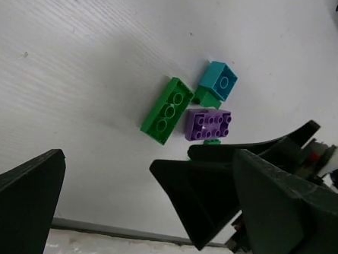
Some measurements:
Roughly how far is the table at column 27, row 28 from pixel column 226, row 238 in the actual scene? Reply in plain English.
423 mm or so.
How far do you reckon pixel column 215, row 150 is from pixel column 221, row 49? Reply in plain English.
Roughly 123 mm in a straight line.
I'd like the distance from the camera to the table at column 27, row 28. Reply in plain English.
Approximately 203 mm.
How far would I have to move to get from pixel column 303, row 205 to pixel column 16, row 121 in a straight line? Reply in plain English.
My estimate is 205 mm.
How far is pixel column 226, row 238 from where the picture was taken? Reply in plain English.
486 mm from the camera.
